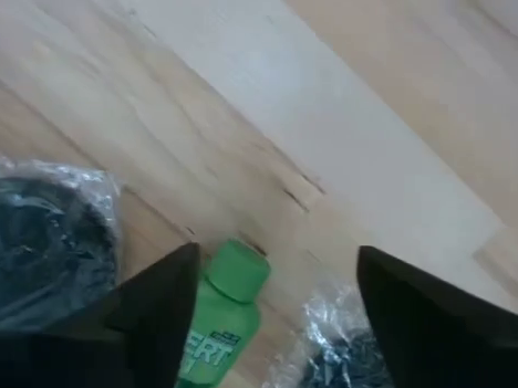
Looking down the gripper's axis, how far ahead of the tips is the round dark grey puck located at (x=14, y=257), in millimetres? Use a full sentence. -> Looking down the gripper's axis, the fingertips are behind the round dark grey puck located at (x=14, y=257) by 29 millimetres.
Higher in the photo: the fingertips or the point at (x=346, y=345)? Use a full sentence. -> The fingertips are higher in the photo.
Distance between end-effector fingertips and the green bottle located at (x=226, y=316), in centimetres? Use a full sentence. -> Measured at the fingertips, my distance to the green bottle located at (x=226, y=316) is 4.1 centimetres.
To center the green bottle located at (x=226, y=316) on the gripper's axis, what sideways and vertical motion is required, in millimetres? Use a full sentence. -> The sideways and vertical offset from the gripper's axis to the green bottle located at (x=226, y=316) is 18 millimetres to the left and 34 millimetres down.
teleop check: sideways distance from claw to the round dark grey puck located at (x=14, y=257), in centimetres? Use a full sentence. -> To line the gripper up with the round dark grey puck located at (x=14, y=257), it needs to move 10.2 centimetres to the left.
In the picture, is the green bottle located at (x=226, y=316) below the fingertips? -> Yes.
